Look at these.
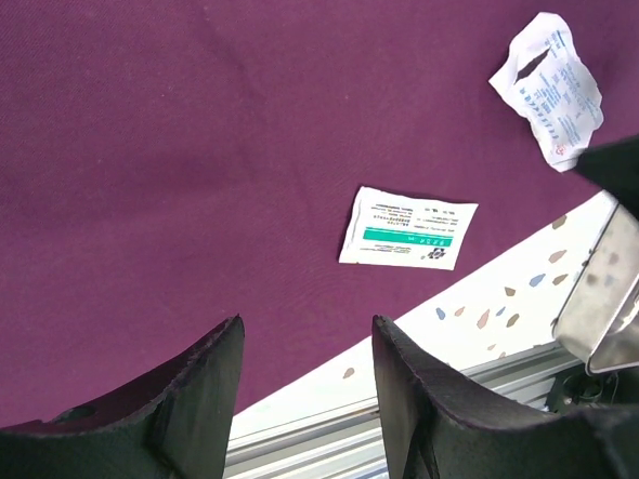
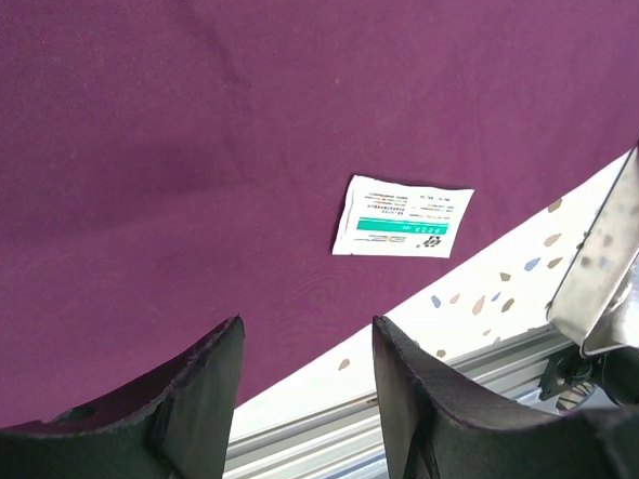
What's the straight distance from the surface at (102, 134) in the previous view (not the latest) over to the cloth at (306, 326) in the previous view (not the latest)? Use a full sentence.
The actual distance between the surface at (102, 134) in the previous view (not the latest) and the cloth at (306, 326) in the previous view (not the latest) is close to 6.1 inches.
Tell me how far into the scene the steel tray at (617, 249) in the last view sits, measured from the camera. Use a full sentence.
The depth at the steel tray at (617, 249) in the last view is 13.6 inches.
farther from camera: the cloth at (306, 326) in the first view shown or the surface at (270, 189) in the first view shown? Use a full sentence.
Out of the cloth at (306, 326) in the first view shown and the surface at (270, 189) in the first view shown, the one further from the camera is the cloth at (306, 326) in the first view shown.
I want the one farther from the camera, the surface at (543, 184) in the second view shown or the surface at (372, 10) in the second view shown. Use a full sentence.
Looking at the surface at (543, 184) in the second view shown and the surface at (372, 10) in the second view shown, the one further back is the surface at (543, 184) in the second view shown.
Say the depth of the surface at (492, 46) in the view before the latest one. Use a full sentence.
The estimated depth of the surface at (492, 46) in the view before the latest one from the camera is 9.2 inches.
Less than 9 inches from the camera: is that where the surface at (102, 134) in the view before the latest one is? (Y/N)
Y.
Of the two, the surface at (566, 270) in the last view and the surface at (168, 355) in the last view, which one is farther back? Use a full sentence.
For the surface at (566, 270) in the last view versus the surface at (168, 355) in the last view, the deeper object is the surface at (566, 270) in the last view.
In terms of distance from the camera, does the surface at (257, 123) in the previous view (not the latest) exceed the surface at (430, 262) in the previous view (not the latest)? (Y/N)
N.
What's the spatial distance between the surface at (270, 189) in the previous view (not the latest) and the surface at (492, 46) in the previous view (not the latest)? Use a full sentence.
The actual distance between the surface at (270, 189) in the previous view (not the latest) and the surface at (492, 46) in the previous view (not the latest) is close to 5.8 inches.
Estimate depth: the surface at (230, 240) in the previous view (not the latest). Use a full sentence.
The estimated depth of the surface at (230, 240) in the previous view (not the latest) from the camera is 8.7 inches.
